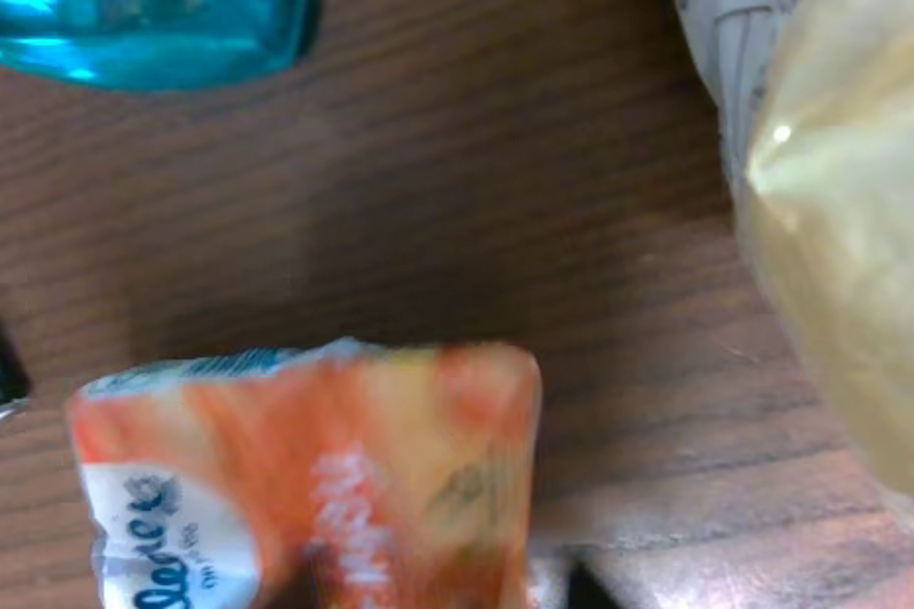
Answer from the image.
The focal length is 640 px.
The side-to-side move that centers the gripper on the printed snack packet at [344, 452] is 0.012 m left.
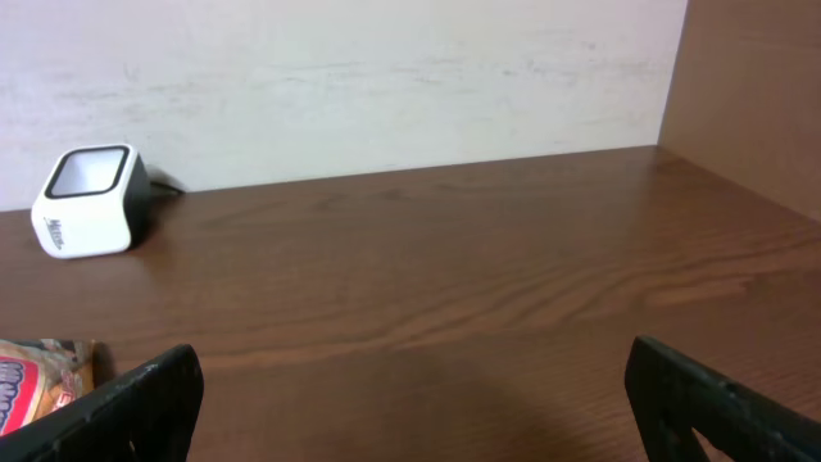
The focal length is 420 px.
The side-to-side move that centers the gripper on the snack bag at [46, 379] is 0.217 m left.
